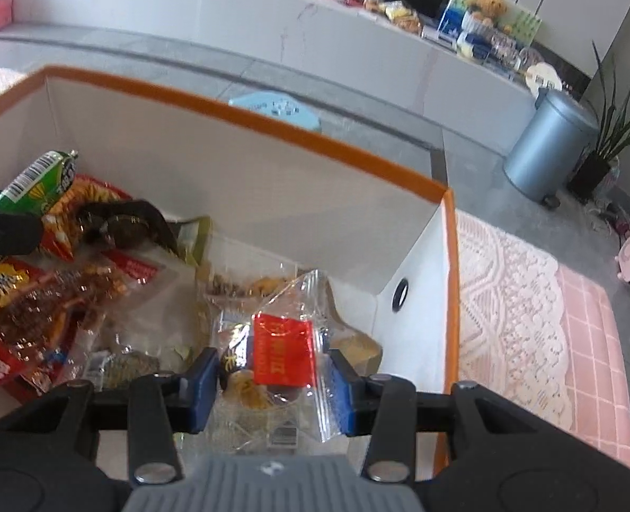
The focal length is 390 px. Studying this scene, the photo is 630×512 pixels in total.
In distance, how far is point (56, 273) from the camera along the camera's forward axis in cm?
20.4

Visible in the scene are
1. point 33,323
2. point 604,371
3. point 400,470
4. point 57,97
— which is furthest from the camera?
point 604,371

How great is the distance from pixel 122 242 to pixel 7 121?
0.120 meters

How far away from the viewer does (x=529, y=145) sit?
4.256ft

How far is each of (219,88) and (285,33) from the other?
1.204 feet

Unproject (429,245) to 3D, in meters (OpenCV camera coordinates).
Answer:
(0.067, -0.006, 0.226)

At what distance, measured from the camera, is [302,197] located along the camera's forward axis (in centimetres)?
24.7

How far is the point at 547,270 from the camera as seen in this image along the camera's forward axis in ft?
1.336

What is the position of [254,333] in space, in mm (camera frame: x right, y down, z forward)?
(-18, 23, 116)

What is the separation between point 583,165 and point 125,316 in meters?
1.898

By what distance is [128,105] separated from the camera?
222 mm

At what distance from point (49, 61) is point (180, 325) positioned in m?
1.571

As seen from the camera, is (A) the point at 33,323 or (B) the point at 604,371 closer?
(A) the point at 33,323

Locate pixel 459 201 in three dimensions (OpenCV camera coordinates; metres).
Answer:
(0.461, -0.172, 1.194)

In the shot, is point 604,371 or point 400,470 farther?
point 604,371

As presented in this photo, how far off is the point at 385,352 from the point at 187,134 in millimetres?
183

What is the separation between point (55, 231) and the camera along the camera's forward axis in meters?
0.209

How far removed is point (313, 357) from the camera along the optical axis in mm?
118

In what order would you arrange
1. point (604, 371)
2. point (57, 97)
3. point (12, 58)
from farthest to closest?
point (12, 58), point (604, 371), point (57, 97)

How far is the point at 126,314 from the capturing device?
209 mm

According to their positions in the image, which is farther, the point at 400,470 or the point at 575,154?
the point at 575,154

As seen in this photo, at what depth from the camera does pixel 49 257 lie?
0.211 m

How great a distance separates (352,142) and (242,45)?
650mm
